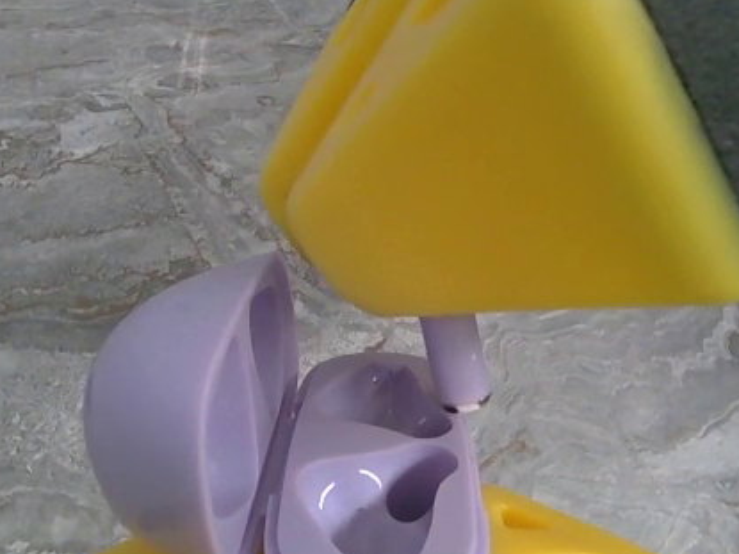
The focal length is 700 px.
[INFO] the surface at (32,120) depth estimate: 14.8 inches.
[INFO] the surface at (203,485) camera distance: 2.2 inches.
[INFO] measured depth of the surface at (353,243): 2.6 inches.
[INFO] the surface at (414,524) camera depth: 2.7 inches.
